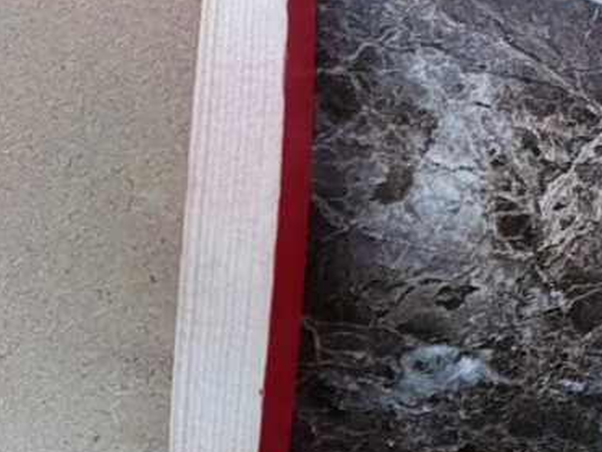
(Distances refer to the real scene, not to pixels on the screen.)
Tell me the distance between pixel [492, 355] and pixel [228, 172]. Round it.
About 5cm apart.
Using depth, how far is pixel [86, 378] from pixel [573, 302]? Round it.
I get 9cm.
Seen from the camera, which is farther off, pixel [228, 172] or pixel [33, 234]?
It would be pixel [33, 234].
